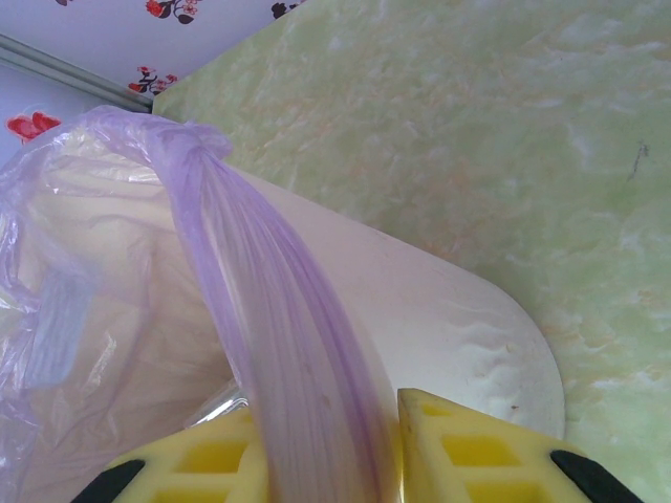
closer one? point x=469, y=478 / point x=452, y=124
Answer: Should be point x=469, y=478.
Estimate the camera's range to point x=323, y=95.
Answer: Maybe 49.5 cm.
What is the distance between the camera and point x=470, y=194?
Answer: 36.2 cm from the camera.
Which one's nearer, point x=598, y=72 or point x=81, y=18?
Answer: That would be point x=598, y=72.
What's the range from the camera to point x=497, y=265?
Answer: It's roughly 34.0 cm from the lens.
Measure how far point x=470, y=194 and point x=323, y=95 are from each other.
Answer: 23.5 cm
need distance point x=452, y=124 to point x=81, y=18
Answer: roughly 59.5 cm
